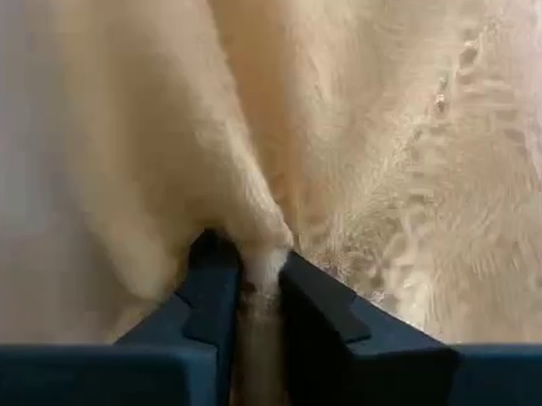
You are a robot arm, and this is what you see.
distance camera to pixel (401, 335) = 0.063 meters.
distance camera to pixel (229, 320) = 0.068 meters.
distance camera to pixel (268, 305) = 0.088 meters.
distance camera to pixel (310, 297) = 0.075 meters.
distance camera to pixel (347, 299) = 0.075 meters.
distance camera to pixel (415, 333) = 0.065 meters.
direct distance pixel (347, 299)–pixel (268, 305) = 0.020 meters.
